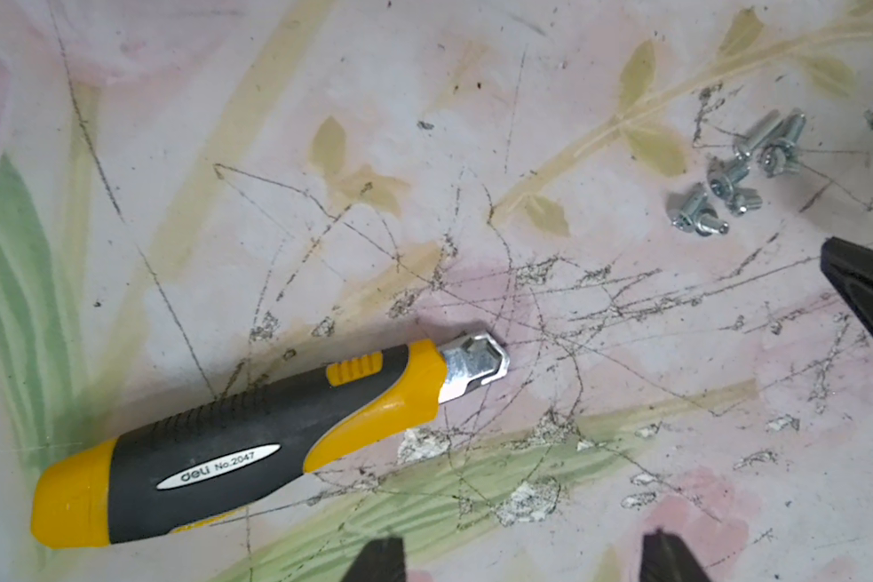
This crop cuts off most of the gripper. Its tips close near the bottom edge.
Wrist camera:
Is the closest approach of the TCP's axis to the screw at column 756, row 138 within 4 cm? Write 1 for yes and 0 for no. 0
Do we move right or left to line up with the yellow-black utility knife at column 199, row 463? Easy: left.
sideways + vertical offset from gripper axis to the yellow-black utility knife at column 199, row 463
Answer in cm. Move 10.5 cm to the left and 6.2 cm down.
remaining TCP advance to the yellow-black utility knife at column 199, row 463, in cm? Close to 8.0 cm.
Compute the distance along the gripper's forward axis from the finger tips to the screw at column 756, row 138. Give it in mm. 168 mm along the approach axis.
